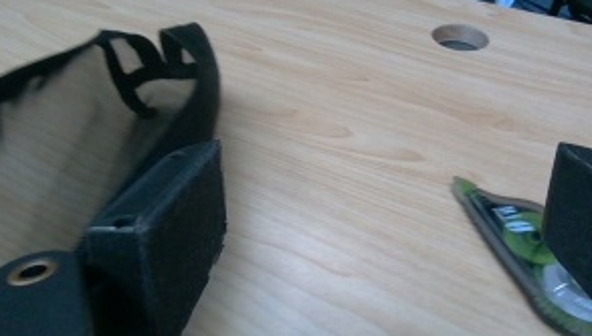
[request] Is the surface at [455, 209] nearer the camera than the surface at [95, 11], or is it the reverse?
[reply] the surface at [455, 209]
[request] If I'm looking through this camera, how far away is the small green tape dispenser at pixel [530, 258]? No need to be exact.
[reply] 19 cm
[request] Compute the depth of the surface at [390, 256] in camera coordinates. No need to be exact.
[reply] 22 cm
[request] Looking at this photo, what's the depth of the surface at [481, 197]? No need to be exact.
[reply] 22 cm
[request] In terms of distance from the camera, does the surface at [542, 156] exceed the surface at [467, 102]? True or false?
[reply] false
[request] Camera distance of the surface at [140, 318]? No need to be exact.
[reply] 7 cm
